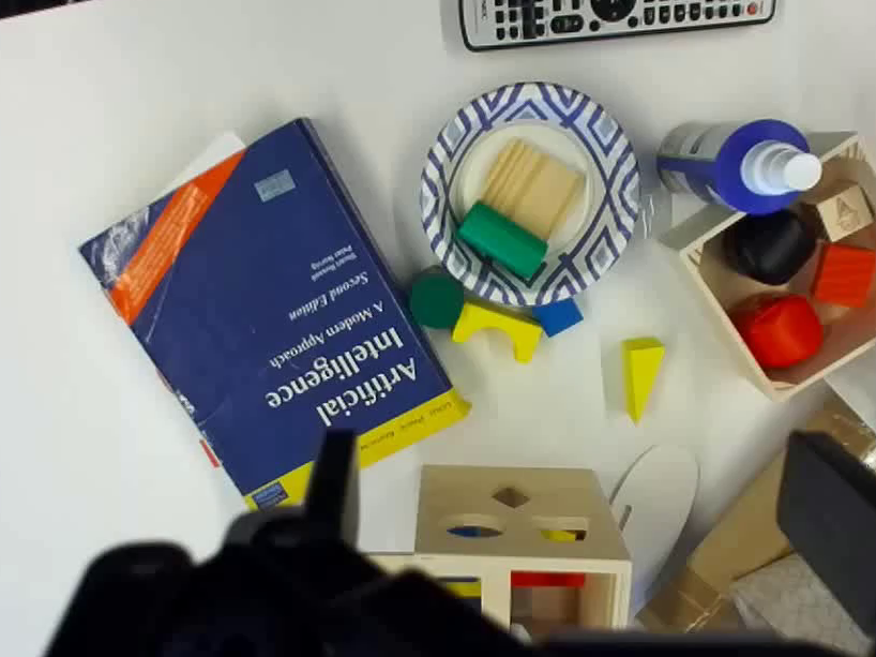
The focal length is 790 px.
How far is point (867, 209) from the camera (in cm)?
53.1
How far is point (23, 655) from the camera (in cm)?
69.6
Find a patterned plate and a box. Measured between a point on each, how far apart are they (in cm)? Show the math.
Patterned plate: pixel (622, 185), depth ≈ 54.3 cm
Box: pixel (525, 512), depth ≈ 56.3 cm
Gap across the image ≈ 23.9 cm
Depth gap = 56.3 − 54.3 = 2.0 cm
Straight-line distance = √(gap across the image² + depth gap²) = √(23.9² + 2.0²) = 24.0 cm
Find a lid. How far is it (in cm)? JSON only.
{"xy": [496, 592], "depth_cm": 51.8}
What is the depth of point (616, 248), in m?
0.548
